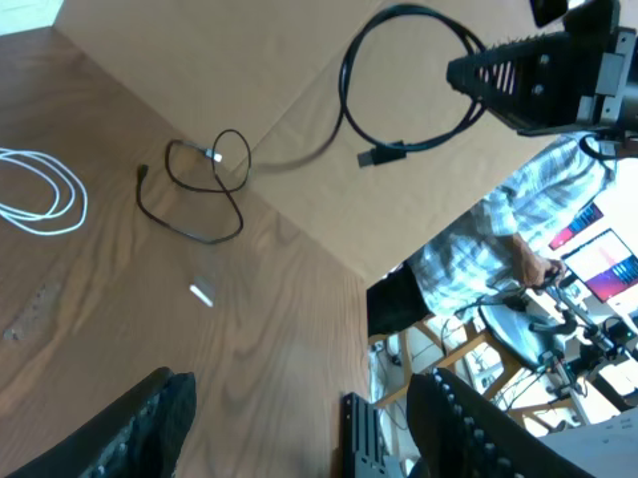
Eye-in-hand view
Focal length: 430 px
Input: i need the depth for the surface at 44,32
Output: I'd estimate 0.720 m.
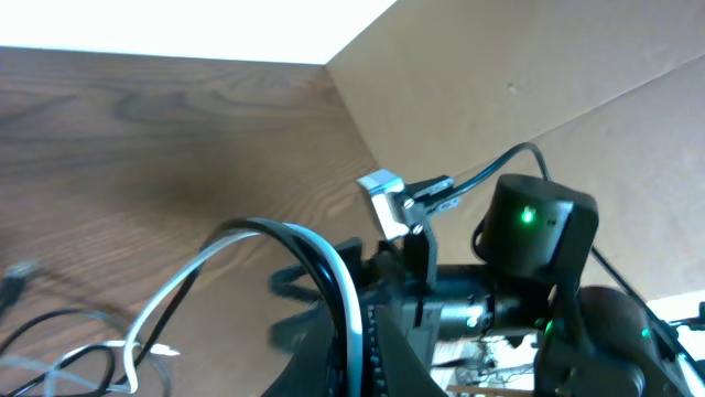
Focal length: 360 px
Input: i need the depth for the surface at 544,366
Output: I'd estimate 0.244 m.
